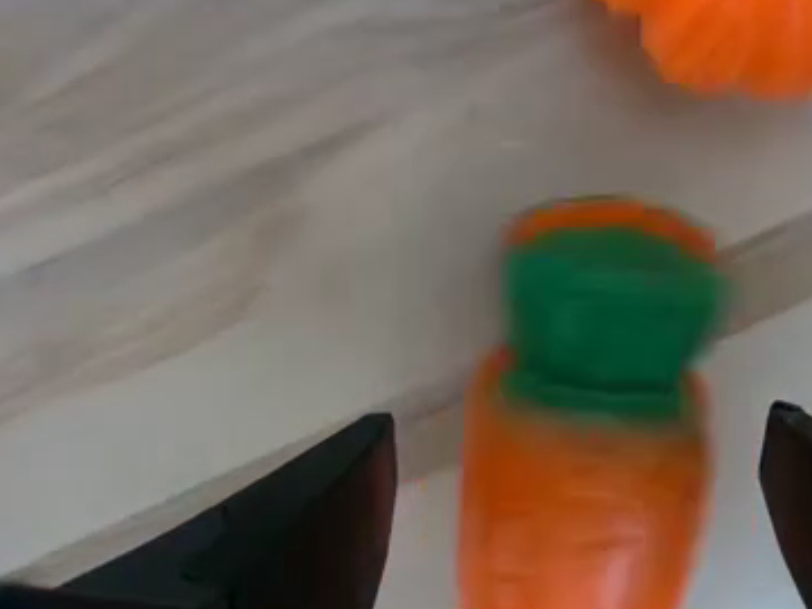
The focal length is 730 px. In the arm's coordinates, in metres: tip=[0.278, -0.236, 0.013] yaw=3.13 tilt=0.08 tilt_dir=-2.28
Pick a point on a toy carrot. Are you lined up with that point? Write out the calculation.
Toy carrot: at (585, 457)
Where the gripper would land: (573, 441)
Gap right in the picture: about 0.001 m
Gap up in the picture: about 0.000 m
Picture right, in the arm's axes = (cos(yaw), sin(yaw)) = (cos(3.13), sin(3.13)) = (-1.000, 0.012)
Picture up, in the arm's axes = (-sin(yaw), cos(yaw)) = (-0.012, -1.000)
Move = gap right * picture right + gap up * picture up = 0.001 * (-1.000, 0.012) + 0.000 * (-0.012, -1.000) = (-0.001, 0.000) m
Goal = tip + move = (0.278, -0.236) + (-0.001, 0.000) = (0.277, -0.236) m
Length of the move = sqrt((-0.001)^2 + 0.000^2) = 0.001 m
Lined up (within 0.02 m)? 0.001 < 0.02, so yes
